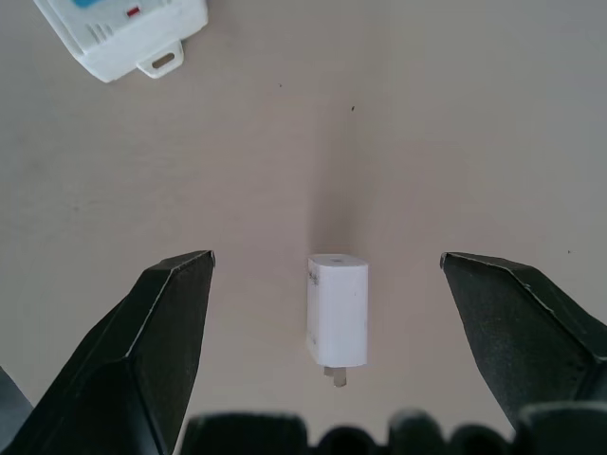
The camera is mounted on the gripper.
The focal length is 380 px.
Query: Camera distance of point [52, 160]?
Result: 17.3 centimetres
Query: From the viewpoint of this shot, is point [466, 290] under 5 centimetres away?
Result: no
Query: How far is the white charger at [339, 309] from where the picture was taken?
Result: 17.6 centimetres
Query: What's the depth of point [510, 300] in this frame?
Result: 7.4 centimetres
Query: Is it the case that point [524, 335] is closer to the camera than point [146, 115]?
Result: yes
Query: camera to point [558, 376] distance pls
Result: 6.3 centimetres
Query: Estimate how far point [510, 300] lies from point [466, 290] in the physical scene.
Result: 1.8 centimetres
